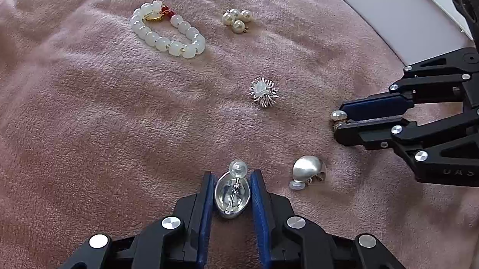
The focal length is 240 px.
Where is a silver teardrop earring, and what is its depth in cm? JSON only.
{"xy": [231, 193], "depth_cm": 11.4}
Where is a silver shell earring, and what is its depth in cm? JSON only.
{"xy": [306, 167], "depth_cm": 13.1}
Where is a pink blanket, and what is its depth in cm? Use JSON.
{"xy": [73, 123], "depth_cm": 11.3}
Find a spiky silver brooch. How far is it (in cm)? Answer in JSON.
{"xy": [263, 92], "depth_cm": 15.6}
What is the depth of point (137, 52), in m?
0.154
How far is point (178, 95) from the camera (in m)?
0.145
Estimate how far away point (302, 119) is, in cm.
15.9
